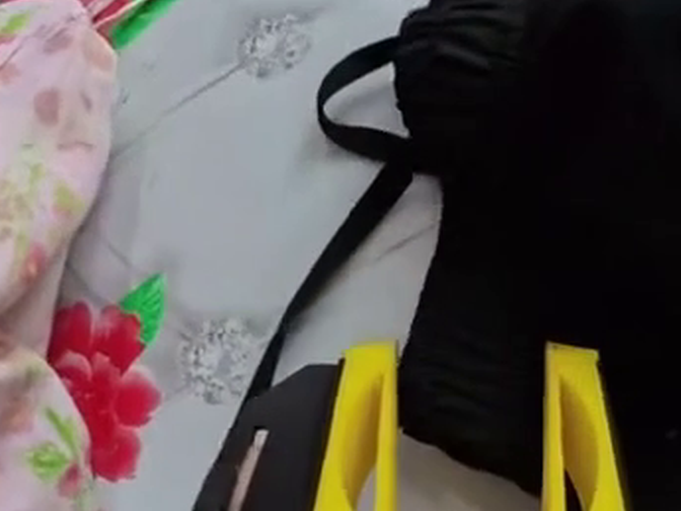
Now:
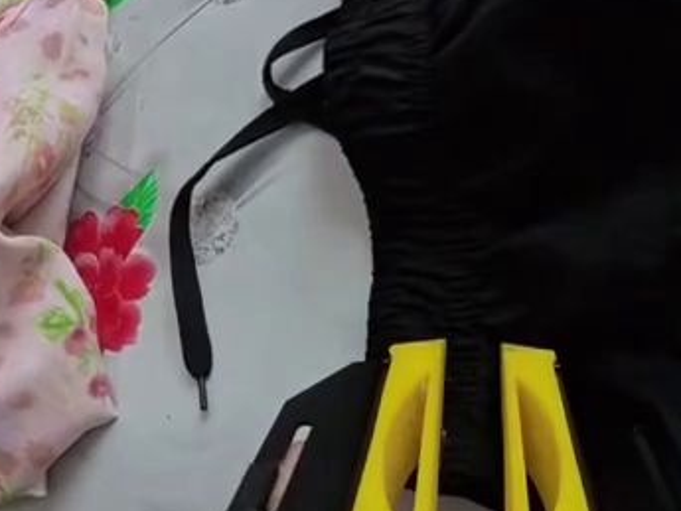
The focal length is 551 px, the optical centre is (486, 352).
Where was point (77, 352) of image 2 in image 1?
[72, 491]
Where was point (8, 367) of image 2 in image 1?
out of view
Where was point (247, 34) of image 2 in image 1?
[282, 121]
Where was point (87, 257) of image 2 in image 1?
[76, 358]
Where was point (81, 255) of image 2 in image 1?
[69, 354]
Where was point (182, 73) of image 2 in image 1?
[201, 157]
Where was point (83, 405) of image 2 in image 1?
out of view
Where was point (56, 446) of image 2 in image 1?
out of view
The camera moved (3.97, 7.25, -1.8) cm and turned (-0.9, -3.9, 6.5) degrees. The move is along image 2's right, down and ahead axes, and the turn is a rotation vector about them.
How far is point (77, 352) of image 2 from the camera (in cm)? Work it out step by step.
Match in image 1: (72, 491)
Lens distortion: too large to triangulate
Depth: about 21.5 cm
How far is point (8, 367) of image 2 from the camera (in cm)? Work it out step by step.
Match in image 1: out of view, so can't triangulate
Depth: about 19.5 cm
